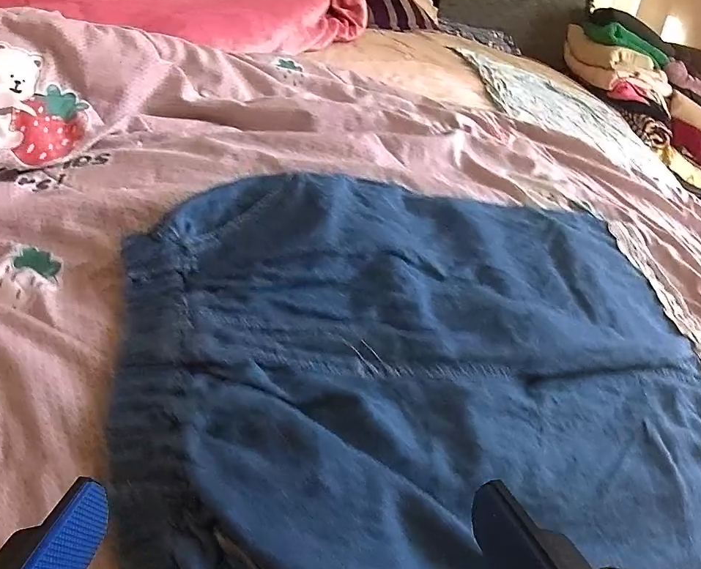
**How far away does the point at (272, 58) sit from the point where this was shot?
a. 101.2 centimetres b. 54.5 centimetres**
b.

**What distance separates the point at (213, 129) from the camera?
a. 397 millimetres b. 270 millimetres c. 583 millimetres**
a.

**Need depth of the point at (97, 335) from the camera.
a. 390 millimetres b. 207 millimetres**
b.

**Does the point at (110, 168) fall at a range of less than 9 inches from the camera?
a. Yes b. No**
b.

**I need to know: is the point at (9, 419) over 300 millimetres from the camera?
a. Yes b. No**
b.

